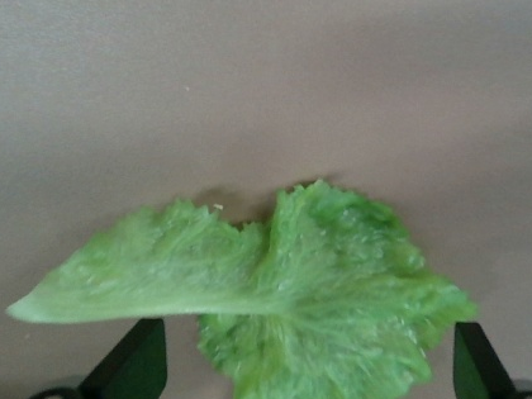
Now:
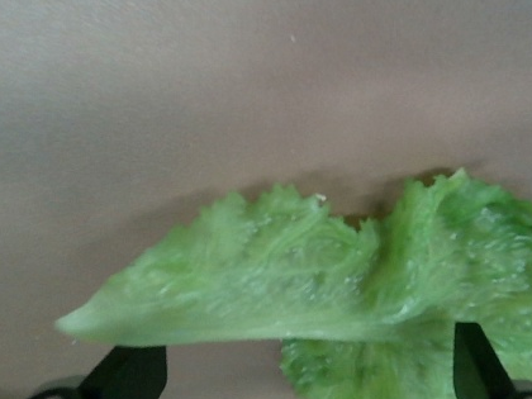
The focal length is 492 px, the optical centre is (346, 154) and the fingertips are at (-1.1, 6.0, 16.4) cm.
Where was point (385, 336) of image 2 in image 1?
[267, 309]
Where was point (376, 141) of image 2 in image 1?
[258, 162]
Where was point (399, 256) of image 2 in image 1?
[273, 247]
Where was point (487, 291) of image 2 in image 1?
[352, 274]
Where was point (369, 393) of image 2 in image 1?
[267, 361]
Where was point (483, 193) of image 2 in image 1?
[341, 197]
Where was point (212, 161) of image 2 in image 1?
[131, 183]
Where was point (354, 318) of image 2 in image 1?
[242, 297]
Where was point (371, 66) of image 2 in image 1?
[249, 107]
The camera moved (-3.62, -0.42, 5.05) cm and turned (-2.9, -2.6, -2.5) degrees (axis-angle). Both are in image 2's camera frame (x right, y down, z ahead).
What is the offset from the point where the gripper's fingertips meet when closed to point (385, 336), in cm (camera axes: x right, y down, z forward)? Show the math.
Match in image 1: (267, 309)
Lens distortion: small
Without the rotation = (267, 309) rotated by (2.9, 2.6, 2.5) degrees = (285, 278)
Parallax in x = 285 - 385 = -100 px
Pixels from centre = 285 - 346 = -61 px
Depth = (focal length · move right - pixels from centre · move ahead) / parallax = (492 · (-3.62) - (-61) · 5.05) / (-100) = (-1781.04 - (-308.05)) / (-100) = -1472.99 / (-100) = 14.7 cm
Right of the camera = (x - centre x) · depth / focal length = (385 - 346) · 14.7 / 492 = 1.2 cm
Down from the camera = (y - centre y) · depth / focal length = (336 - 154) · 14.7 / 492 = 5.4 cm
From the fingertips = (right, down, depth) - fingertips = (1.2, 5.4, 14.7) - (-1.1, 6.0, 16.4) = (2.3, -0.6, -1.7) cm
If I closed now, would that point be between the fingertips? maybe
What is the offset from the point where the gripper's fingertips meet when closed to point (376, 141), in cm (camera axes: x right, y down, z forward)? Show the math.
Match in image 1: (258, 162)
Lens distortion: small
Without the rotation = (258, 162) rotated by (2.9, 2.6, 2.5) degrees = (281, 134)
Parallax in x = 281 - 376 = -95 px
Pixels from centre = 281 - 346 = -65 px
Depth = (focal length · move right - pixels from centre · move ahead) / parallax = (492 · (-3.62) - (-65) · 5.05) / (-95) = (-1781.04 - (-328.25)) / (-95) = -1452.79 / (-95) = 15.3 cm
Right of the camera = (x - centre x) · depth / focal length = (376 - 346) · 15.3 / 492 = 0.9 cm
Down from the camera = (y - centre y) · depth / focal length = (141 - 154) · 15.3 / 492 = -0.4 cm
From the fingertips = (right, down, depth) - fingertips = (0.9, -0.4, 15.3) - (-1.1, 6.0, 16.4) = (2.0, -6.4, -1.1) cm
If I closed now, would that point be between the fingertips? no
